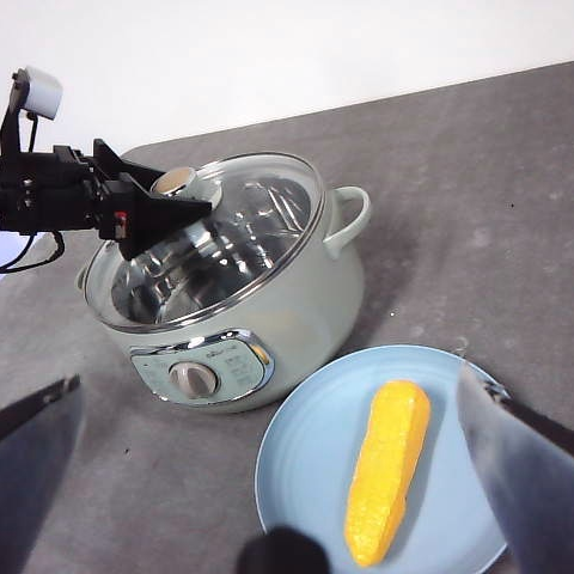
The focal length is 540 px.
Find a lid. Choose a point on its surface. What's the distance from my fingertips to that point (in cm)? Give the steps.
Where the fingertips would meet: at (274, 389), depth ~ 13.4 cm
Lid: at (267, 197), depth ~ 55.9 cm
Forward = object depth - fingertip depth = 55.9 - 13.4 = 42.5 cm
Right of the fingertips ~ -0.8 cm
Down from the fingertips ~ -11.7 cm
Straight-line distance = sqrt(forward**2 + right**2 + down**2) = sqrt(42.5**2 + (-0.8)**2 + (-11.7)**2) = 44.1 cm
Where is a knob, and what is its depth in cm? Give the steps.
Pixel: (195, 379)
Opposite edges: (171, 380), (217, 380)
Apparent size = 217 - 171 = 46 px
Real size ~ 3.9 cm
Depth = focal length * real size / apparent size = 540 * 3.9 / 46 = 45.8 cm
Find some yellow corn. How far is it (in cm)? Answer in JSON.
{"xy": [400, 415], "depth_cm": 39.0}
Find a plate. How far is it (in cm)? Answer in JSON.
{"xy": [450, 532], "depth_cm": 35.5}
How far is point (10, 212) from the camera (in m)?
0.381
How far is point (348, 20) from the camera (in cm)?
77.2
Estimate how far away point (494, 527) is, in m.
0.344
